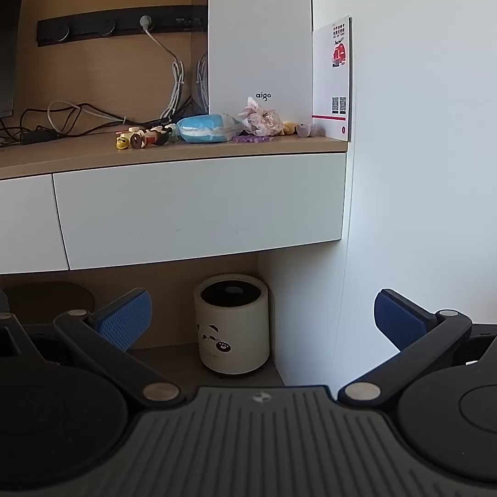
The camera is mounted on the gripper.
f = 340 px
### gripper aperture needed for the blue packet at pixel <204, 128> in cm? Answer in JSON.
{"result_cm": 4.7}

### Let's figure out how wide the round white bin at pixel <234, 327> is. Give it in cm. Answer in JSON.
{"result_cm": 23.9}

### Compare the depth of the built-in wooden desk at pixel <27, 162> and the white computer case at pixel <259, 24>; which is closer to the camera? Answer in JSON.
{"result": "built-in wooden desk"}

